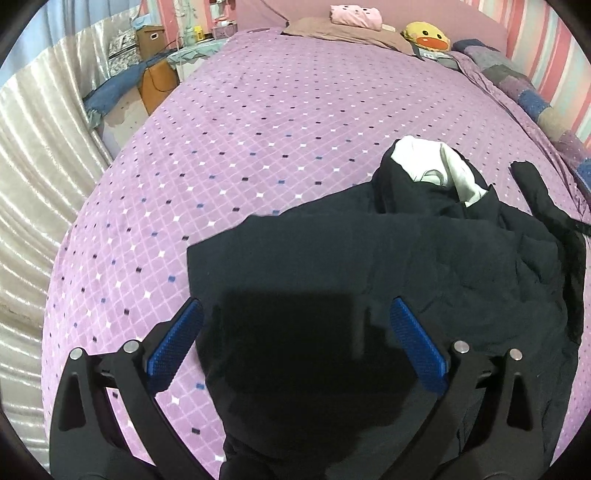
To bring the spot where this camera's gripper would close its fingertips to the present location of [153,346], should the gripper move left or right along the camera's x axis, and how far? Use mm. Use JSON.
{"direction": "left", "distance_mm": 53}

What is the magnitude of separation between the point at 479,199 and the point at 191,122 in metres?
0.49

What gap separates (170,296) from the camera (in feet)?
0.70

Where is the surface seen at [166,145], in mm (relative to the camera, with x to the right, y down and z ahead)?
(-224, -164, 349)

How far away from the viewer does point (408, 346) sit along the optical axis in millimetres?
85

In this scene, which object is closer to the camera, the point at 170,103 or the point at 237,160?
the point at 237,160

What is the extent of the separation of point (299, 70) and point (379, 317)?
612 millimetres

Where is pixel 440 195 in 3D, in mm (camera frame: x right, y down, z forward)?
(194, -53, 245)

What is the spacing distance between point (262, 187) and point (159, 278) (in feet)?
0.55

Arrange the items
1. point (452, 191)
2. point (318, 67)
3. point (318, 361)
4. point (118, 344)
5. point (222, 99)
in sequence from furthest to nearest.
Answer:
1. point (318, 67)
2. point (222, 99)
3. point (452, 191)
4. point (118, 344)
5. point (318, 361)

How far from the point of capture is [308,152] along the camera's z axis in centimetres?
31.9

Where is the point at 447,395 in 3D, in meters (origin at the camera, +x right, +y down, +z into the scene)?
(0.047, 0.048, 0.043)

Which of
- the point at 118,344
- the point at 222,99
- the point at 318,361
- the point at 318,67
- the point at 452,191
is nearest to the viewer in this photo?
the point at 318,361

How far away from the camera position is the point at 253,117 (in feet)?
1.22

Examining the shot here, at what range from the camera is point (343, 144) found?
0.33 m

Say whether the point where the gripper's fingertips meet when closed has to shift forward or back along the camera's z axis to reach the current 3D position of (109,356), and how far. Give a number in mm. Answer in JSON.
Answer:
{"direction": "back", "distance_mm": 74}

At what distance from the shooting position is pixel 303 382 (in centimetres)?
13.5

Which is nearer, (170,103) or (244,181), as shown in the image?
(244,181)

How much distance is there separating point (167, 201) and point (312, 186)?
7.83 inches

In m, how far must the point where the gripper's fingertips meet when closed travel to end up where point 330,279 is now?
0.04

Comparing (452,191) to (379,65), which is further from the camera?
(379,65)

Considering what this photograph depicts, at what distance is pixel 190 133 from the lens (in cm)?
36.0

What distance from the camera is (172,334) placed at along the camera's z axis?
0.260 feet

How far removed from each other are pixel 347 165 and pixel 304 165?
0.197 feet

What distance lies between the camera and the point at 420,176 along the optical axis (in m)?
0.26

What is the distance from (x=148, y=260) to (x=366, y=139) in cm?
36.3

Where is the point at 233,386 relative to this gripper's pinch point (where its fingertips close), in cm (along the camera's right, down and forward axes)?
(-4.1, 7.7, 0.9)
